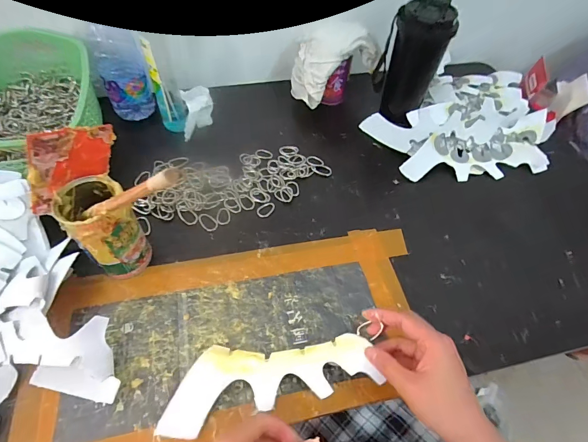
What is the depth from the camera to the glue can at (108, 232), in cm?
40.6
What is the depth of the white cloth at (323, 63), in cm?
60.9
